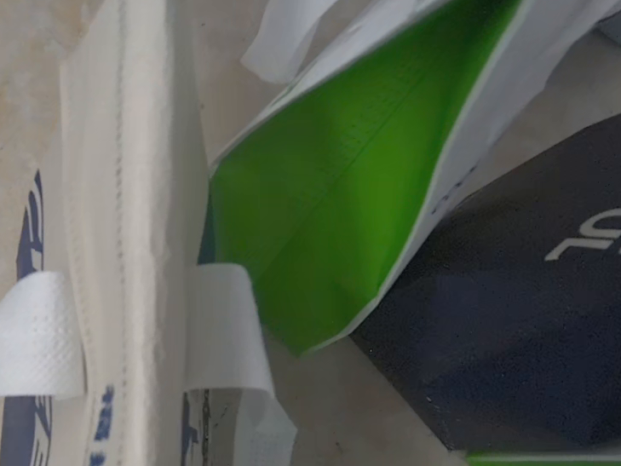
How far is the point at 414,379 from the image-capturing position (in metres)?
0.346

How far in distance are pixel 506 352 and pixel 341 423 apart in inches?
4.53

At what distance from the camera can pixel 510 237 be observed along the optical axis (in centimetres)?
27.8

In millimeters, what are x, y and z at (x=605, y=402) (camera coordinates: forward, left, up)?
(270, -110, -65)

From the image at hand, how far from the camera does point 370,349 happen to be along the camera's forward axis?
36.0 centimetres

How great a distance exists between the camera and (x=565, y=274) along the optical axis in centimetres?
25.3

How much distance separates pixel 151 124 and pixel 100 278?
27 mm

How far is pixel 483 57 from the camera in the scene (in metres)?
0.160

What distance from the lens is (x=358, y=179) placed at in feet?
0.744

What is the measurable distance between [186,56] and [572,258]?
16.6cm

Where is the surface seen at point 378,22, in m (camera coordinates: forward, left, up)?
(0.175, -0.014, 0.049)

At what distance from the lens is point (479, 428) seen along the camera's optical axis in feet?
1.088

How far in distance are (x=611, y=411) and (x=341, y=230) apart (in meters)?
0.124

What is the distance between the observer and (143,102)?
10.4 cm

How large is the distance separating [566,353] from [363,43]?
0.524ft

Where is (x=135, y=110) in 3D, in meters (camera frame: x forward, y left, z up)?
(0.104, 0.031, 0.021)

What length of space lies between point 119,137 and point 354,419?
29.9 centimetres

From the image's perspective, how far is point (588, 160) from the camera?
0.301m
